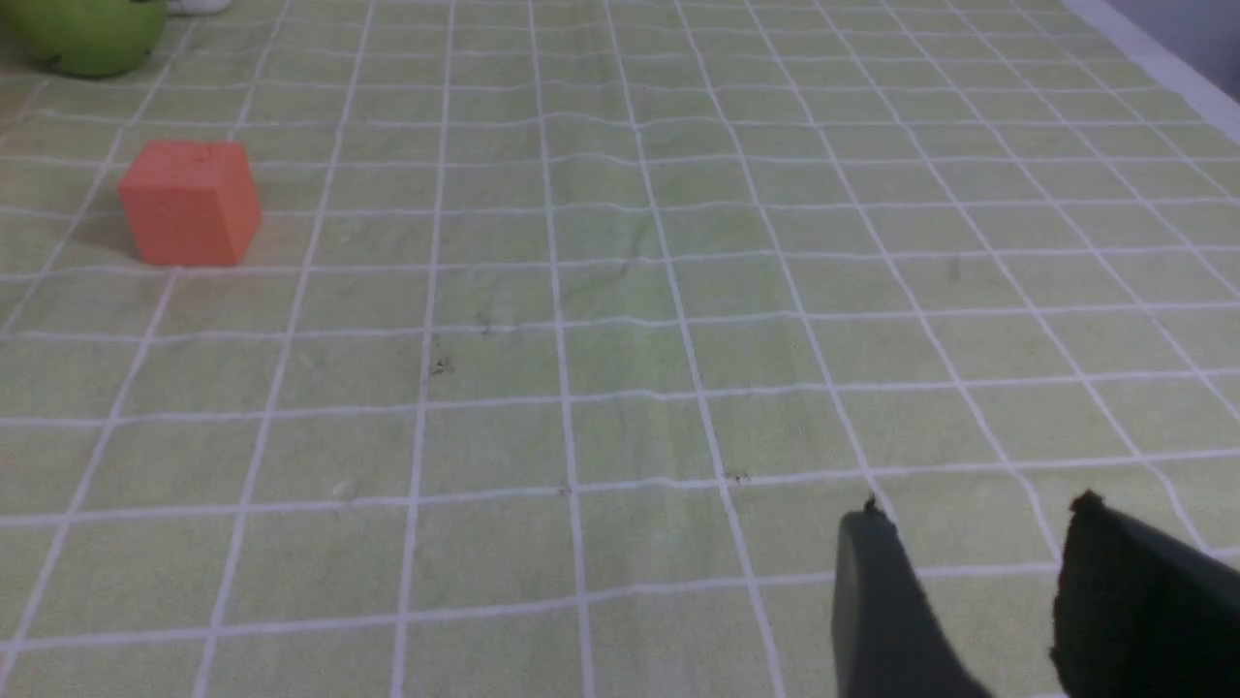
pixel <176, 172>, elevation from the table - 3.4 cm.
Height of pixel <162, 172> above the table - 3.4 cm.
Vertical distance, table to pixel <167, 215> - 2.2 cm.
